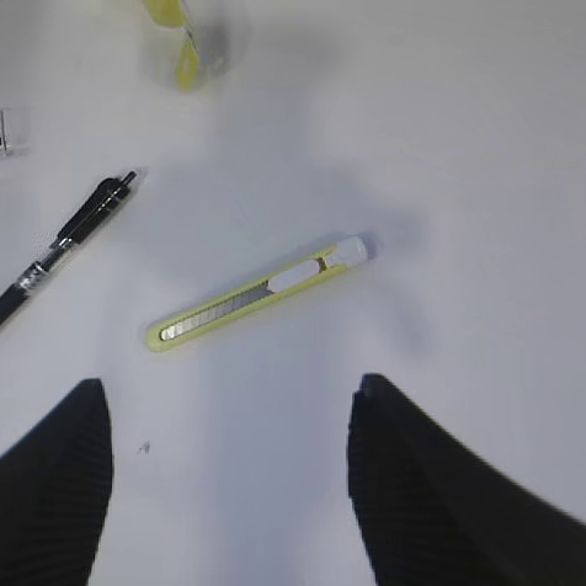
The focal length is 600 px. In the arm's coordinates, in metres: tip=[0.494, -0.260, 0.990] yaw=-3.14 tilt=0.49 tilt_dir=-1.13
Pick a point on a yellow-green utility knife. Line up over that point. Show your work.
Yellow-green utility knife: at (342, 256)
Spot straight below the gripper: (301, 317)
Gap right in the image: about 0.022 m
Gap up in the image: about 0.031 m
Image right, in the arm's axes = (cos(yaw), sin(yaw)) = (cos(-3.14), sin(-3.14)) = (-1.000, -0.002)
Image up, in the arm's axes = (-sin(yaw), cos(yaw)) = (0.002, -1.000)
Move = gap right * image right + gap up * image up = 0.022 * (-1.000, -0.002) + 0.031 * (0.002, -1.000) = (-0.022, -0.031) m
New position = tip + move = (0.494, -0.260) + (-0.022, -0.031) = (0.472, -0.291) m
Distance to move = sqrt((-0.022)^2 + (-0.031)^2) = 0.038 m
Lined up before the move (within 0.02 m)? 0.038 >= 0.02, so no
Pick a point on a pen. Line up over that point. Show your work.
Pen: at (107, 198)
Spot straight below the gripper: (301, 317)
Gap right in the image: about -0.108 m
Gap up in the image: about 0.065 m
Image right, in the arm's axes = (cos(yaw), sin(yaw)) = (cos(-3.14), sin(-3.14)) = (-1.000, -0.002)
Image up, in the arm's axes = (-sin(yaw), cos(yaw)) = (0.002, -1.000)
Move = gap right * image right + gap up * image up = -0.108 * (-1.000, -0.002) + 0.065 * (0.002, -1.000) = (0.108, -0.065) m
New position = tip + move = (0.494, -0.260) + (0.108, -0.065) = (0.602, -0.325) m
Distance to move = sqrt(0.108^2 + (-0.065)^2) = 0.126 m
Lined up before the move (within 0.02 m)? 0.126 >= 0.02, so no
